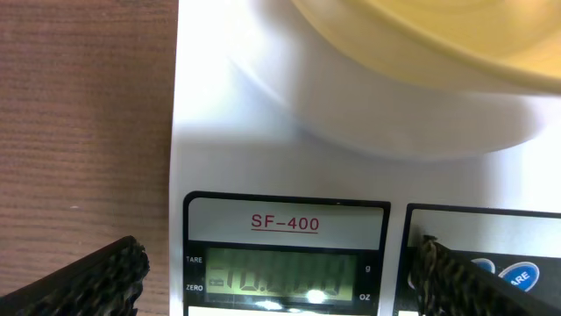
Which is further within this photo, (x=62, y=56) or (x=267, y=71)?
(x=62, y=56)

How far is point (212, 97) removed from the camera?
9.1 centimetres

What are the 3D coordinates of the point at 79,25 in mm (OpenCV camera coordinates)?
(-83, -54, 115)

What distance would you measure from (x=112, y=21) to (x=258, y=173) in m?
0.089

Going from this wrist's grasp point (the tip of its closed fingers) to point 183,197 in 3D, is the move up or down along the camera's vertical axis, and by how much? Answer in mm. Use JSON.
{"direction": "up", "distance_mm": 21}

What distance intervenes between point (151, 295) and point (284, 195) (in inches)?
2.95

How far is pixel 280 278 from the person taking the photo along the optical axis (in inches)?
3.84

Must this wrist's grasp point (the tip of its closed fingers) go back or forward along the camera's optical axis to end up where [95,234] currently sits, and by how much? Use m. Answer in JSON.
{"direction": "forward", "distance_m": 0.022}

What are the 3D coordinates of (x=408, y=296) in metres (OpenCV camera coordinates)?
(0.043, 0.047, 0.097)

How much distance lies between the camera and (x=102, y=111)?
0.379ft

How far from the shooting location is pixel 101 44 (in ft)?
0.377

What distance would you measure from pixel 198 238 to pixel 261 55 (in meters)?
0.062

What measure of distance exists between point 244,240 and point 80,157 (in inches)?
3.10

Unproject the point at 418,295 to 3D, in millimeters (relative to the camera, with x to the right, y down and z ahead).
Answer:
(47, 47, 97)

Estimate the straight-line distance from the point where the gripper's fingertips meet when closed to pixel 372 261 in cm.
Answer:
3.1

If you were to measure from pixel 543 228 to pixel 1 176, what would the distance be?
20.4 cm

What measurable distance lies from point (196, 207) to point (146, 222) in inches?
1.43

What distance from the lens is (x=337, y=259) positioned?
96 millimetres

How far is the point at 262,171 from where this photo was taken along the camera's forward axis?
9.2 centimetres

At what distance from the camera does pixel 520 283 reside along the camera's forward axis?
9.5cm

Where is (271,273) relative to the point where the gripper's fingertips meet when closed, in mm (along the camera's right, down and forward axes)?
(-3, 6, 2)

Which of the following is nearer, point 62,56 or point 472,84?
point 472,84

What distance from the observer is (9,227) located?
117 mm

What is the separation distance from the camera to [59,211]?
0.117 meters

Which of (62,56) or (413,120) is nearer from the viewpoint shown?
(413,120)
